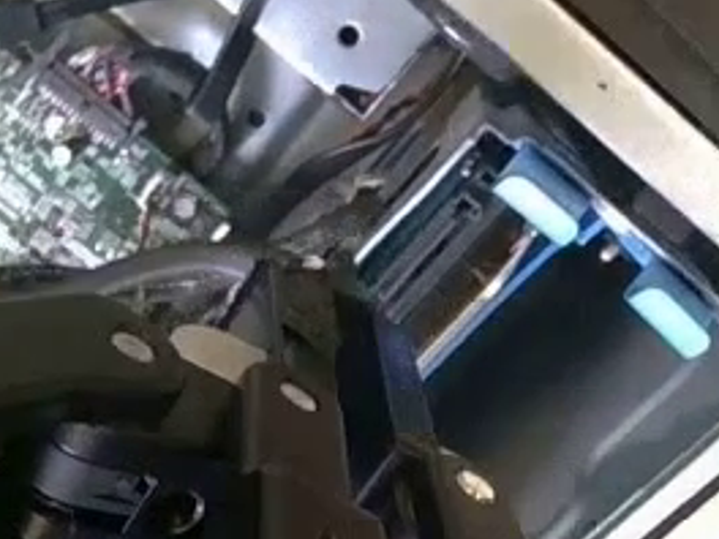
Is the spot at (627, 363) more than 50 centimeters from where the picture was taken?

No

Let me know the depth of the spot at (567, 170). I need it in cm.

19.2 centimeters

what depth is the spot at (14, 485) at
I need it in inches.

3.9 inches

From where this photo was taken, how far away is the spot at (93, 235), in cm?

34.4 centimeters

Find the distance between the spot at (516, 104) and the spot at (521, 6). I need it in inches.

1.1 inches

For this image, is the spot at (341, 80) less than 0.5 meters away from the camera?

Yes

